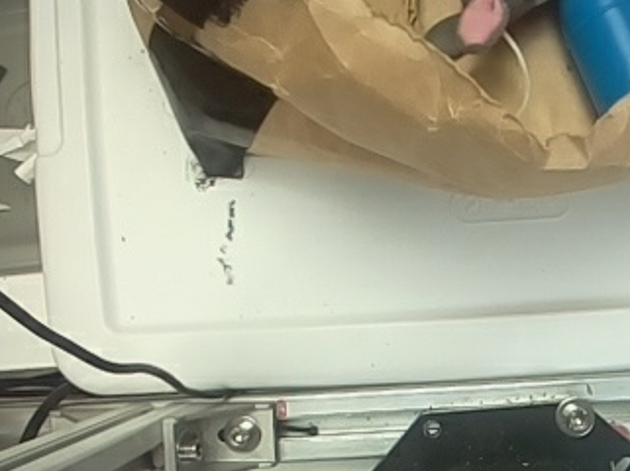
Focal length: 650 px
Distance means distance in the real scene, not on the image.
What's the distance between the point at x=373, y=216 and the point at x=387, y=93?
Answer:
It comes to 13.6cm.
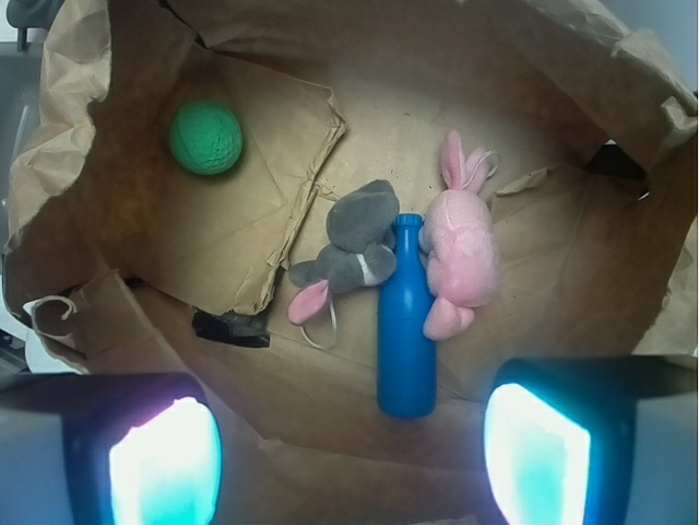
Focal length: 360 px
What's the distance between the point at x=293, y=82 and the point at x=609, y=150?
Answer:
It comes to 18.2cm.
